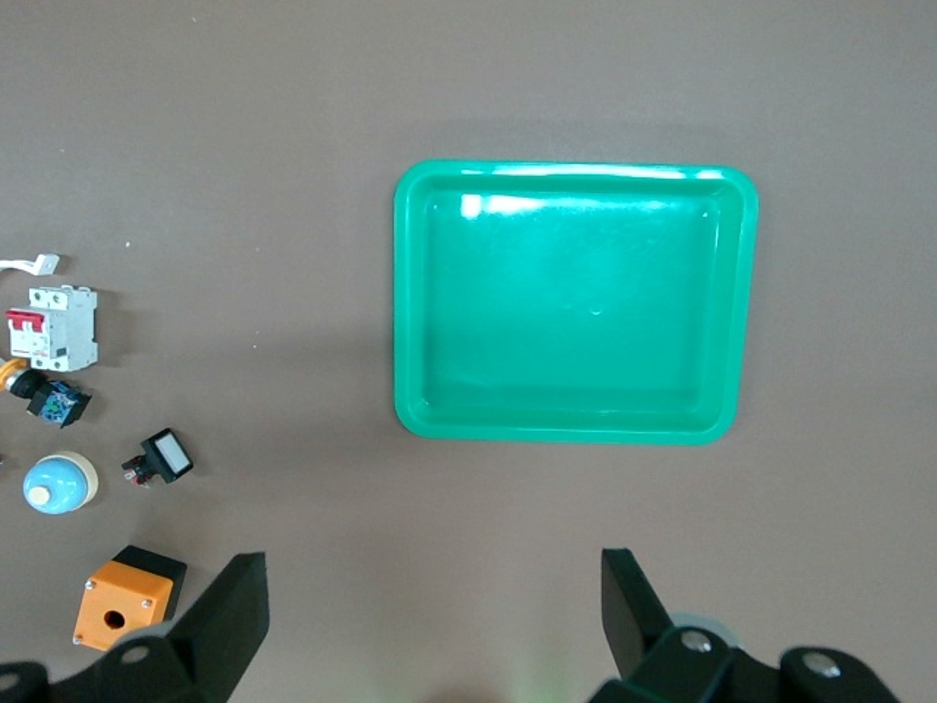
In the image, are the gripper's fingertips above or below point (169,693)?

Above.

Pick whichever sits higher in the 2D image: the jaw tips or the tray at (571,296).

The tray at (571,296).

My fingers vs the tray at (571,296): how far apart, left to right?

Right 11.2 cm.

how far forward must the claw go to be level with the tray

40.3 cm.

